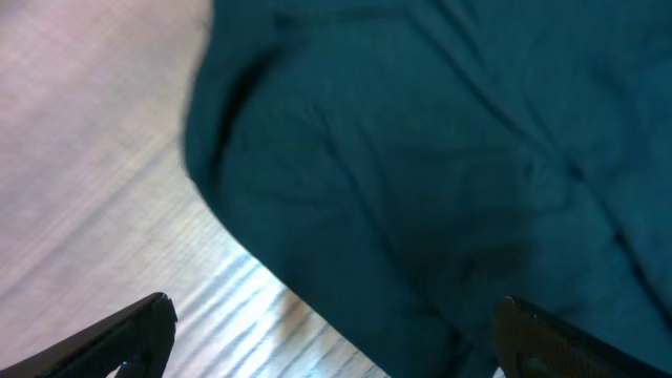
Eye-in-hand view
Q1. Project the fingertip-to-black fabric near (427,138) vector onto the approach axis: how long is it, in cm?
A1. 11.1 centimetres.

Q2. Is the black fabric near (427,138) leftward or rightward of the gripper?
A2. Right.

